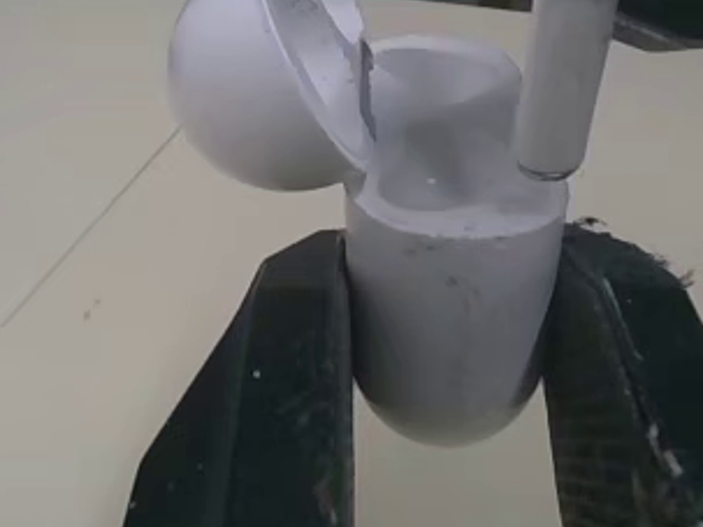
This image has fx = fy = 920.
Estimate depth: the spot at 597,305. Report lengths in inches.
2.9
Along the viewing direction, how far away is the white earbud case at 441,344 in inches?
3.2
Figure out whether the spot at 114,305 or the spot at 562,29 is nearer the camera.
spot at 562,29
